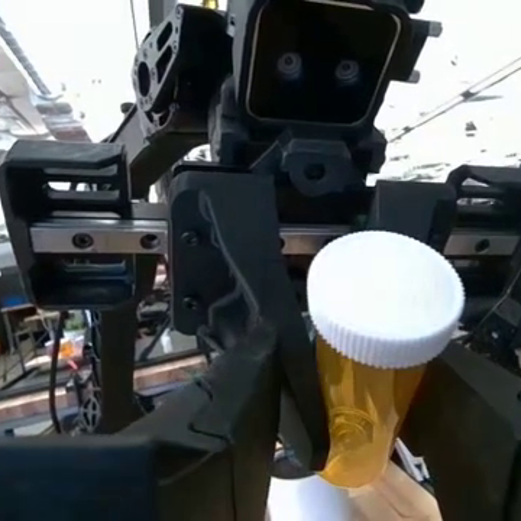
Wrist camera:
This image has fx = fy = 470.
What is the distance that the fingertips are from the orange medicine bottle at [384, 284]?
My estimate: 3.8 centimeters.
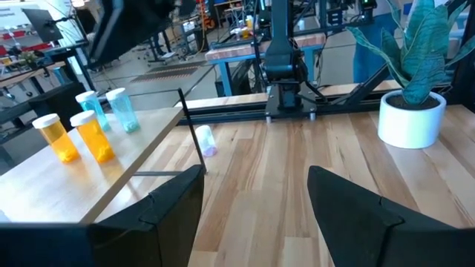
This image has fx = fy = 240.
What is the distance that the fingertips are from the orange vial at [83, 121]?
My estimate: 26.0 centimeters.
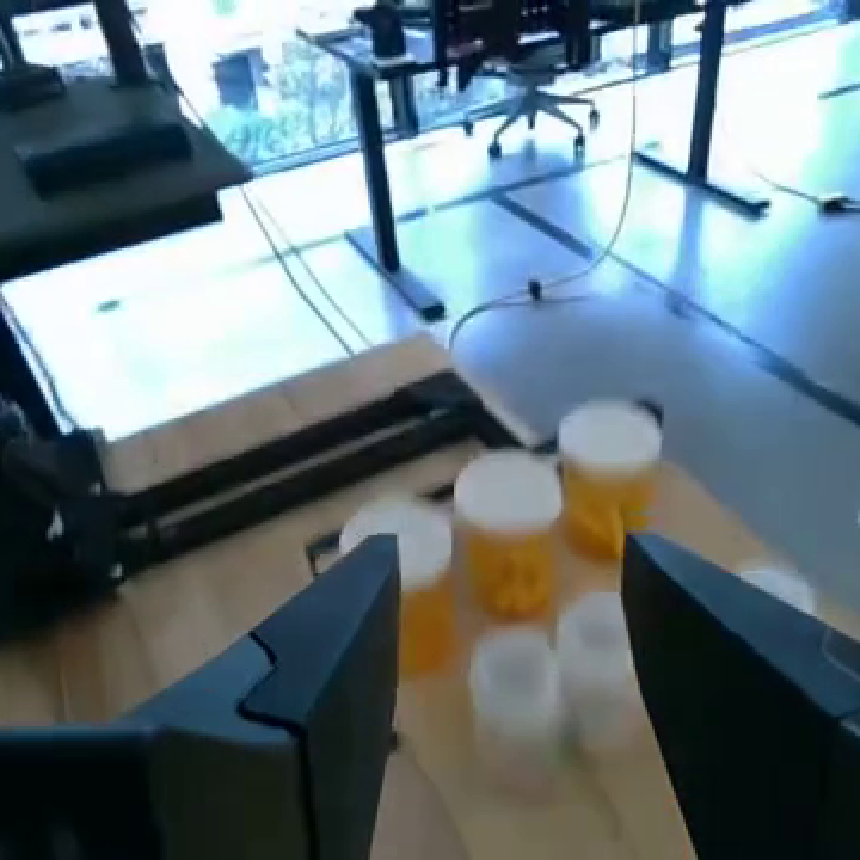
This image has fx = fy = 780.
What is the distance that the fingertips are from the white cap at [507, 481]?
My estimate: 22.0 centimeters.
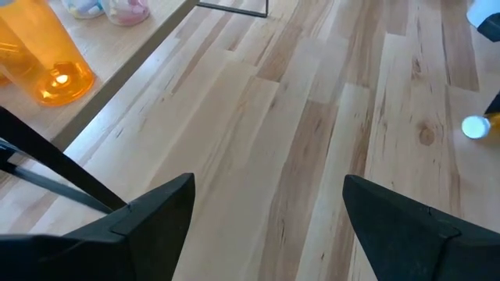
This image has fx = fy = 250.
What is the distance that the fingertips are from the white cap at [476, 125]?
My estimate: 32.9 centimeters.
